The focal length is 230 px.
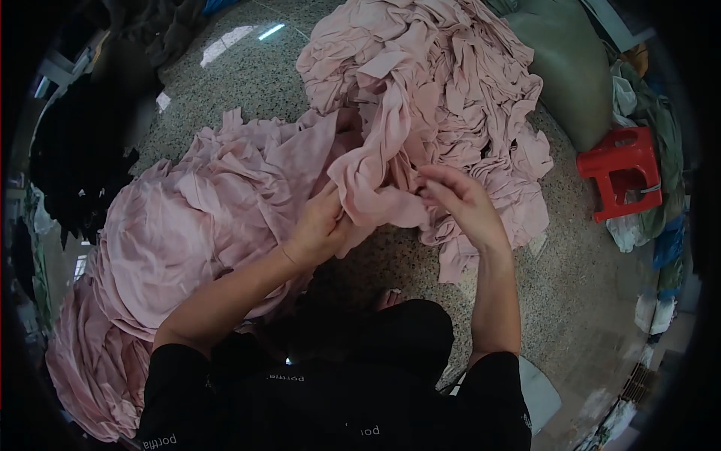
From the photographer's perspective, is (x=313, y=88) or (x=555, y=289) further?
(x=555, y=289)

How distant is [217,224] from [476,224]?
0.369 m

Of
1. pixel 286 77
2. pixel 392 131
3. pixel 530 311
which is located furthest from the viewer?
pixel 530 311

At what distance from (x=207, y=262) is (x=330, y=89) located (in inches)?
17.49

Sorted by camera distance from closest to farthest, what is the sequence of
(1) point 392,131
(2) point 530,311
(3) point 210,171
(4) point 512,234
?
(1) point 392,131
(3) point 210,171
(4) point 512,234
(2) point 530,311

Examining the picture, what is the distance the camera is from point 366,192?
0.255 m

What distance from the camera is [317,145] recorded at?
0.461m

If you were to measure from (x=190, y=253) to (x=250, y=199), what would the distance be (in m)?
0.152

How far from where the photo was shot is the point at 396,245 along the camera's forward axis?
0.640 metres

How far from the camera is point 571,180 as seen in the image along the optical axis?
732 mm

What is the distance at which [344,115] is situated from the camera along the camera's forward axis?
552 millimetres

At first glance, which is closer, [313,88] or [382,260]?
[313,88]

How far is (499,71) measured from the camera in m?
0.521

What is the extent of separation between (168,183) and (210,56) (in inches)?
25.24

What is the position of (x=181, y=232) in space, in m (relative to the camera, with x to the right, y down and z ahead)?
(-0.316, 0.022, 0.331)

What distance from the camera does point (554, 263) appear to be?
0.706m

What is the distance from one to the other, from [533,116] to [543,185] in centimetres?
31.5

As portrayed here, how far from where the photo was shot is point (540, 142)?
0.604 meters

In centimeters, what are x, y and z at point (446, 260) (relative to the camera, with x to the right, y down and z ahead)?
(26.9, 11.9, 64.9)

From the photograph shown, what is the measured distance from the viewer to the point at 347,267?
2.040 ft

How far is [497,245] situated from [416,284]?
0.441m

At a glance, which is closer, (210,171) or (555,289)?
(210,171)

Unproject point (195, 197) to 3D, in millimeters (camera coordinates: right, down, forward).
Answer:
(-270, -40, 317)
